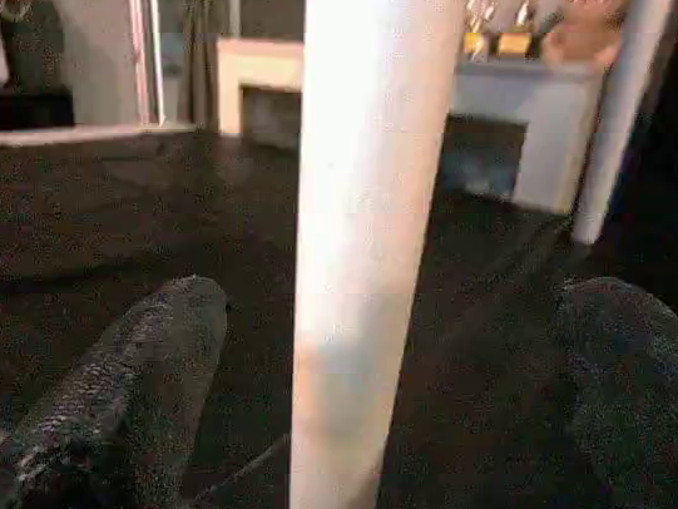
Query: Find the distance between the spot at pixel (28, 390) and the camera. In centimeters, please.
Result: about 24.7 centimeters
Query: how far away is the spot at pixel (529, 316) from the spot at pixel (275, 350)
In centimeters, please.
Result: about 18.9 centimeters
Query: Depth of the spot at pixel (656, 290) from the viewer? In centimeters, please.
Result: about 40.7 centimeters
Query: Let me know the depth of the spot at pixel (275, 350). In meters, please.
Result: about 0.298 meters
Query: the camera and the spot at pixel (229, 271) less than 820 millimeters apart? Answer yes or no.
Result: yes
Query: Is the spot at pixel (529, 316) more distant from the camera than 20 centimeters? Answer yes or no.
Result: yes
